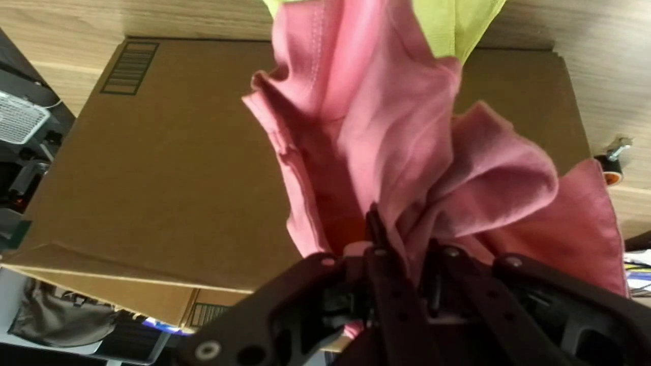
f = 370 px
More than 90 cm between the camera and pixel (x=606, y=77)? True or false?
False.

what is distance of pixel (x=144, y=146) to the camera
In cm, please. Number only.
34.0

I want to know how far pixel (x=622, y=75) is from the camera. In cm, please. Number only.
38.4

distance camera pixel (x=437, y=17)
In cm, please. Number only.
31.5

